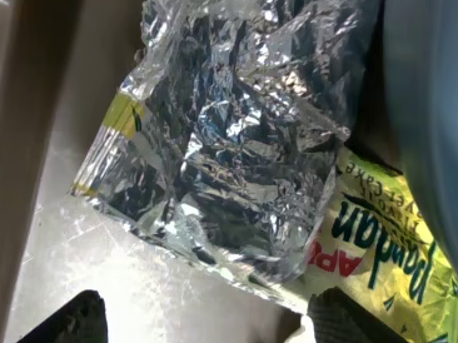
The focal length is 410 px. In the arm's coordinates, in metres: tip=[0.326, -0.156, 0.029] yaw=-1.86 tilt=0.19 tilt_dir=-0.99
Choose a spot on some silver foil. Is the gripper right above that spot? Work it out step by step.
Silver foil: at (208, 168)
Spot straight below the gripper: (190, 240)
Gap right in the image ≈ 0.000 m
Gap up in the image ≈ 0.036 m
Image right, in the arm's axes = (cos(yaw), sin(yaw)) = (cos(-1.86), sin(-1.86)) = (-0.285, -0.958)
Image up, in the arm's axes = (-sin(yaw), cos(yaw)) = (0.958, -0.285)
Move = gap right * image right + gap up * image up = 0.000 * (-0.285, -0.958) + 0.036 * (0.958, -0.285) = (0.034, -0.010) m
Target = tip + move = (0.326, -0.156) + (0.034, -0.010) = (0.360, -0.166) m
Distance to move = sqrt(0.034^2 + (-0.010)^2) = 0.035 m
Lined up (within 0.02 m)? 0.035 >= 0.02, so no
